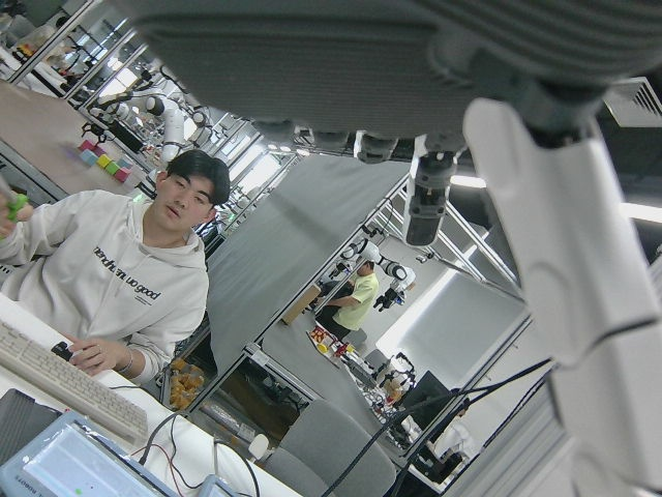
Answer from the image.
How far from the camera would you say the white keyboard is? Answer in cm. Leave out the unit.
91.4
